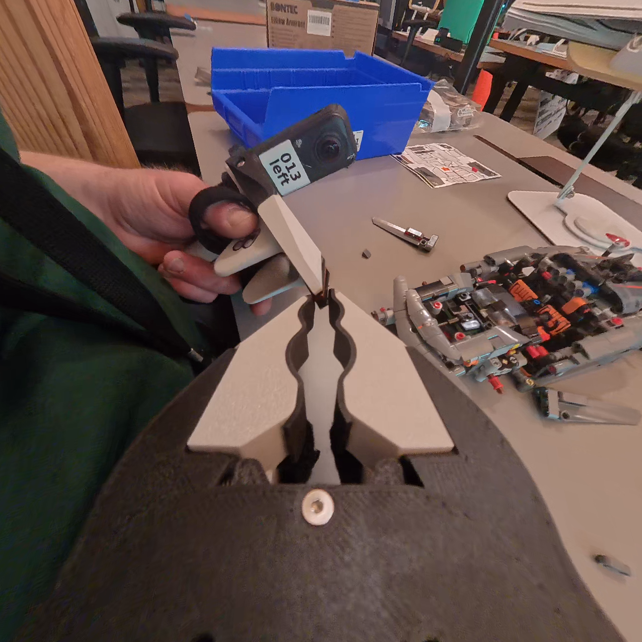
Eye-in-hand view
**How far is the lego model at (514, 319) from where the picture was taken? Report lengths in m. A rough figure will do.**
about 0.21 metres

**Is the spot at pixel (592, 586) less than 0.087 metres out from the lens? Reply YES or NO.**
NO

**Which is more close to camera, the spot at pixel (60, 147) or the spot at pixel (326, 393)?**
the spot at pixel (326, 393)

**Need the closer of the spot at pixel (458, 225) and the spot at pixel (260, 61) to the camera.**
the spot at pixel (458, 225)

**From where this photo was taken, how far away is the spot at pixel (208, 237)? Report lengths in m. A rough figure will do.**
about 0.18 metres

**Given 0.08 metres, is the spot at pixel (56, 190) nearer the camera than that? Reply YES or NO.**
NO

